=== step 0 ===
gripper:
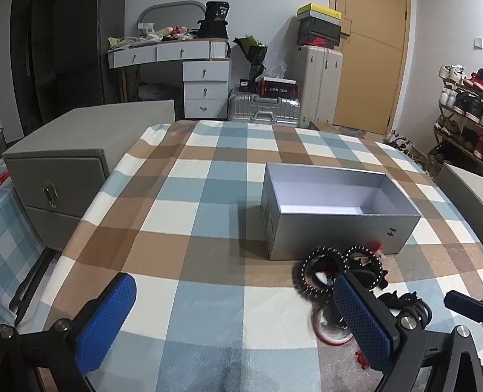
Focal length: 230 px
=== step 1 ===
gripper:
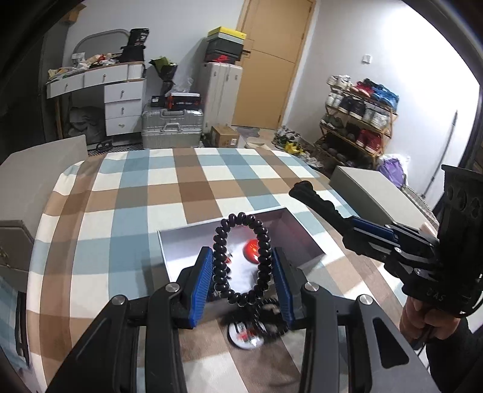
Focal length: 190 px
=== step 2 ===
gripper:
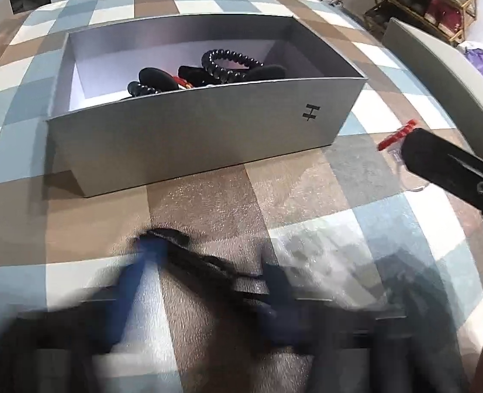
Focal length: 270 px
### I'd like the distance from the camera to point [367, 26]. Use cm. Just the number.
133.9

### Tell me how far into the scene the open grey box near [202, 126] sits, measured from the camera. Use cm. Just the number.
12.7

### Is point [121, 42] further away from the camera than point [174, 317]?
yes

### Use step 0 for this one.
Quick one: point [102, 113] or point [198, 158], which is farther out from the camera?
point [102, 113]

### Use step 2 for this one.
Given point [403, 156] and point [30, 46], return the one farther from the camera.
point [30, 46]

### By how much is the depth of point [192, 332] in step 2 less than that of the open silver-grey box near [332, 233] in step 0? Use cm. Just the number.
10.6

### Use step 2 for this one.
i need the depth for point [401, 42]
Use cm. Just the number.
36.5

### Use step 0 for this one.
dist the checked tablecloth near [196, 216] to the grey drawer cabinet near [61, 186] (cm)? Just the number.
35.8

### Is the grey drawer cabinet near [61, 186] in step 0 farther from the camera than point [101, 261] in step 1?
yes

